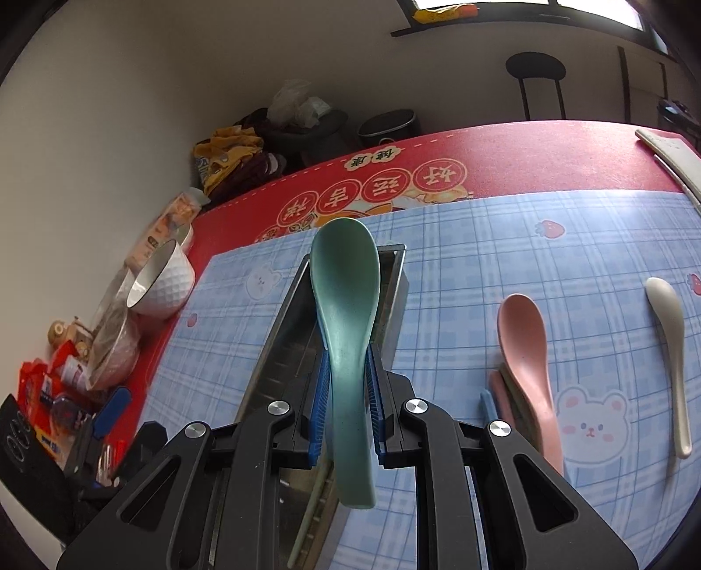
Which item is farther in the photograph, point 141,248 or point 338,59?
point 338,59

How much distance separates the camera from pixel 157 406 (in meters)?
0.282

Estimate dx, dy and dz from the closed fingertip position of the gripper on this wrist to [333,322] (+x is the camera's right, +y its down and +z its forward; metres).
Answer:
(-0.007, -0.022, 0.001)

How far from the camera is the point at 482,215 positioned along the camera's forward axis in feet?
0.770

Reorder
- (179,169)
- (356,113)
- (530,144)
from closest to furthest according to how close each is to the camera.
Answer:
1. (530,144)
2. (179,169)
3. (356,113)

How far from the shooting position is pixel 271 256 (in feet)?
1.150

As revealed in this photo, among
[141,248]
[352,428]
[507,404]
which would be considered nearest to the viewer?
[352,428]

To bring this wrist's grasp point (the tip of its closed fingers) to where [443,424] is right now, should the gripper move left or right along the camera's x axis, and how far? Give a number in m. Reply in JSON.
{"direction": "right", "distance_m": 0.027}

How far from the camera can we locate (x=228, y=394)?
241 mm

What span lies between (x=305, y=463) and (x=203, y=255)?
502mm

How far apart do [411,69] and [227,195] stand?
0.825 metres

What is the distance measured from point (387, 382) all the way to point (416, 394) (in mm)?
92

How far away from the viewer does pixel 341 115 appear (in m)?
0.880

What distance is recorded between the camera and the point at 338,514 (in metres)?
0.113

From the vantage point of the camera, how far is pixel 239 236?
1.451 ft

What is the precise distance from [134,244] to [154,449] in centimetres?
77.4

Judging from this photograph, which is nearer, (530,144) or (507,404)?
(507,404)

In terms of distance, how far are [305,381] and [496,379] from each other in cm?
12.2

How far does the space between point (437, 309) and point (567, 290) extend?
4.27 inches

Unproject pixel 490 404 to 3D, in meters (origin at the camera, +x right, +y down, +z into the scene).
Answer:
(0.089, 0.069, 0.138)

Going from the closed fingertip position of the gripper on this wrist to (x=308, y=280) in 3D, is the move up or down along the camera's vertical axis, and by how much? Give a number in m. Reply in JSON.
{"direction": "up", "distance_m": 0.046}

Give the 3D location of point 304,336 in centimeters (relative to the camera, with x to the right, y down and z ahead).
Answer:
(-3.6, 3.9, 23.3)

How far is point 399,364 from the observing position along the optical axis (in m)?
0.189

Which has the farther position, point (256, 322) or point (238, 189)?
point (238, 189)

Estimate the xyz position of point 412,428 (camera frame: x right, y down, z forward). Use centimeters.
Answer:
(2.0, 4.0, 7.2)

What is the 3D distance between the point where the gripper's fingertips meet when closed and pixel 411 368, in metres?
0.072

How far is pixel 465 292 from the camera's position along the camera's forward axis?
19.8 centimetres
